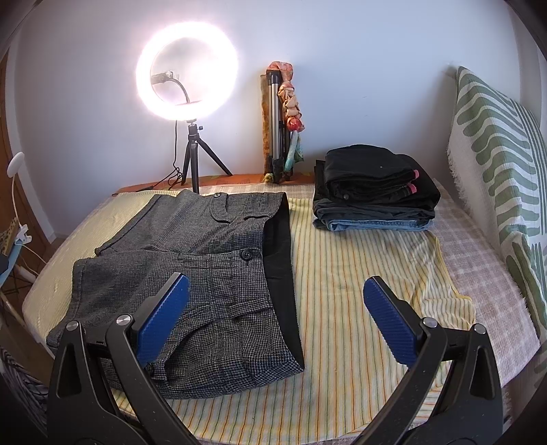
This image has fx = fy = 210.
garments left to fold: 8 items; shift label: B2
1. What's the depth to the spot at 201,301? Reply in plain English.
I'd estimate 25.9 cm.
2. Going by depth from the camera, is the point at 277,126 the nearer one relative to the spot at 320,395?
no
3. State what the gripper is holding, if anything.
The gripper isn't holding anything; its blue-padded jaws are open and apart.
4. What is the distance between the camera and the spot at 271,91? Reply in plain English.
Around 45.4 cm.
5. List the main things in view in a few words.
Ring light, tripod, checked garment, folded clothes, striped cloth, patterned fabric, grippers
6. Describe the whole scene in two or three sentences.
A dark checked garment with a button lies spread out on a yellow striped cloth covering a table, with a stack of dark folded clothes behind it on the right. A lit ring light on a black tripod stands at the back near a pale wall, and a green and white patterned fabric hangs on the right. Two black gripper arms with blue pads reach in from the bottom of the view.
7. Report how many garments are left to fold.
There are 8 items left to fold.
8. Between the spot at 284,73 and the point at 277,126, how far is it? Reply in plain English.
Around 13.6 cm, point to point.
